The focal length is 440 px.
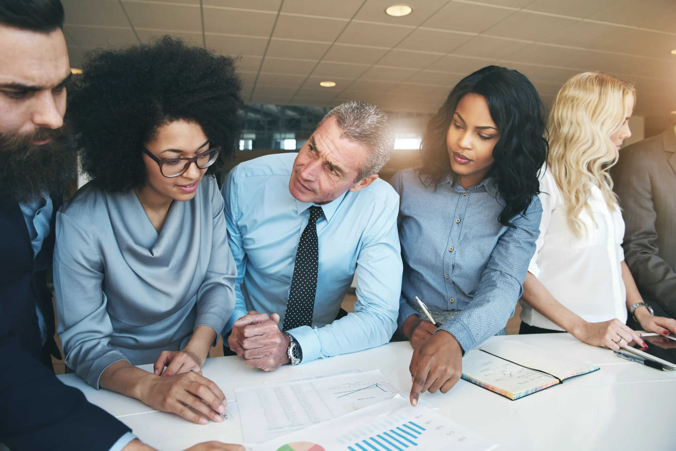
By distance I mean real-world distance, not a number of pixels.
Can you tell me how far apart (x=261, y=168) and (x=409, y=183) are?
24.7 inches

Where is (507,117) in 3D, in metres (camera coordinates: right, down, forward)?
(0.60, -0.38, 1.55)

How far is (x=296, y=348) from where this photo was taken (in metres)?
1.28

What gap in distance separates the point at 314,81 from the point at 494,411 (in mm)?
6905

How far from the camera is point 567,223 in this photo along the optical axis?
190cm

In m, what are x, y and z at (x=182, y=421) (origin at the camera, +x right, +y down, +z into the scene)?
(-0.34, 0.42, 0.95)

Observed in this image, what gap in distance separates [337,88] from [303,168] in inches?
257

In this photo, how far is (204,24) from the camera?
4832mm

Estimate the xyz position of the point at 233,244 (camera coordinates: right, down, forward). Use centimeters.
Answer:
(-42, 8, 175)

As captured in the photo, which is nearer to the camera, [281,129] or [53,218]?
[53,218]

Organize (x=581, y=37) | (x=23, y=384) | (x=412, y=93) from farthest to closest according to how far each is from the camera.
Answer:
(x=412, y=93) → (x=581, y=37) → (x=23, y=384)

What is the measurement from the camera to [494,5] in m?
4.45

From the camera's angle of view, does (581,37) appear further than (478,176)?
Yes

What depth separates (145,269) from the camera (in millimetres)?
1318

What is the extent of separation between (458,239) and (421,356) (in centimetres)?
66

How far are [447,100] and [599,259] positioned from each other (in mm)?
954

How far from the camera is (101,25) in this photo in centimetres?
484

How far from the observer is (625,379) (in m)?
1.27

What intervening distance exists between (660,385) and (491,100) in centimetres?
101

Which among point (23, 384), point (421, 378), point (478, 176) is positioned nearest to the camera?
point (23, 384)

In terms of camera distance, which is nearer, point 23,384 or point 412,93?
point 23,384

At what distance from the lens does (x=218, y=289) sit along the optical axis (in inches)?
58.4

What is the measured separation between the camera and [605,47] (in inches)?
222
